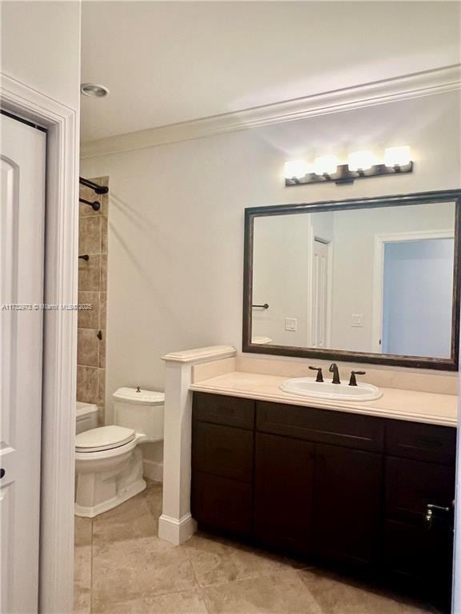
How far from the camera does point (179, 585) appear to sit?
6.81 feet

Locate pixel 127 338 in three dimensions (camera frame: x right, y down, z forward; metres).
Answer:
(-0.80, 0.25, 3.38)

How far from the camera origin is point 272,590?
2.05 meters

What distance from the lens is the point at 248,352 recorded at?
9.43 ft

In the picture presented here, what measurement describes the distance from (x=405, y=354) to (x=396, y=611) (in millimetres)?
1214

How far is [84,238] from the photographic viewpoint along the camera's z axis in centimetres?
355

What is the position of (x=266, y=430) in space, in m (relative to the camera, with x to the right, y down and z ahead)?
(0.19, 0.65, 2.26)

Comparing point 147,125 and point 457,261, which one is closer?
point 457,261

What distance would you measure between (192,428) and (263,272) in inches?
42.6

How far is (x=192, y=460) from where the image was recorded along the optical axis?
2486 mm

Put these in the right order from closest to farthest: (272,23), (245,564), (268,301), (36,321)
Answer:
(36,321)
(272,23)
(245,564)
(268,301)

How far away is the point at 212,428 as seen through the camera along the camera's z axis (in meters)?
2.41

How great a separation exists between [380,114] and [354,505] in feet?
6.89

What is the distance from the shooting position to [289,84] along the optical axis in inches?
95.2

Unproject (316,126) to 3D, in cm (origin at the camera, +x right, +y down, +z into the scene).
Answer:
(53, -110, 264)

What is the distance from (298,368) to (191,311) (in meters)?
0.87

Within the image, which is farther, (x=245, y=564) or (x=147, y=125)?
(x=147, y=125)

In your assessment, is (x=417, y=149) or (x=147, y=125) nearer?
(x=417, y=149)

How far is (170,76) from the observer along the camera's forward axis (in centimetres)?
235

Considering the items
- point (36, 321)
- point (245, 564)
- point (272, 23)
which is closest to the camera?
point (36, 321)

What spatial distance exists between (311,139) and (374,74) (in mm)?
492

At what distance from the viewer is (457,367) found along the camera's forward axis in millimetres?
2236

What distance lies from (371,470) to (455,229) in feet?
4.32
